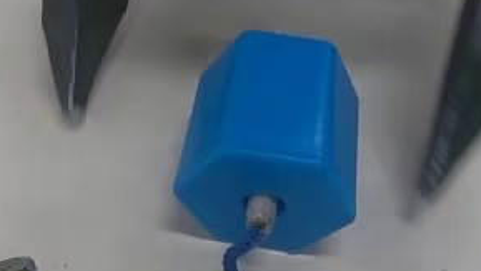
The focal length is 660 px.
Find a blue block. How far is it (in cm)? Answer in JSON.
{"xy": [272, 132], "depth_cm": 10.6}
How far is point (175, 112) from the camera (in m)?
0.142
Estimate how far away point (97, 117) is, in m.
0.140
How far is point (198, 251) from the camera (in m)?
0.124
